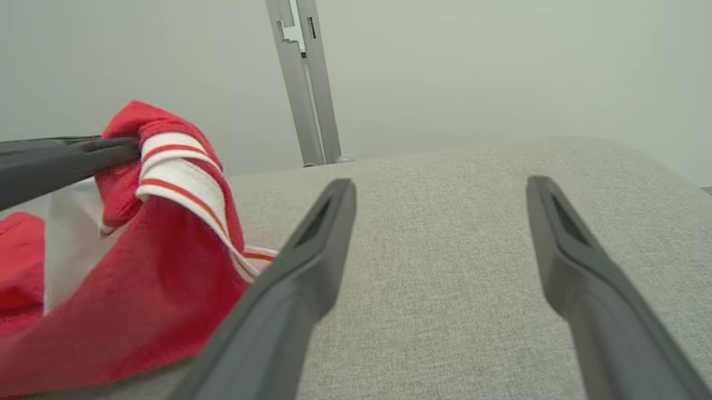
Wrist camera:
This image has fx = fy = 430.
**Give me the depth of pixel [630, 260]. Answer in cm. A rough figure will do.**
30cm

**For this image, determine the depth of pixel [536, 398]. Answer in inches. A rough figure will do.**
9in

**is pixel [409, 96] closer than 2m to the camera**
yes

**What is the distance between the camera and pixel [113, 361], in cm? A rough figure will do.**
27cm

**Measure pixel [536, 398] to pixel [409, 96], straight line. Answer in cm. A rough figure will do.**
63cm

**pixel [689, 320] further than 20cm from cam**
yes

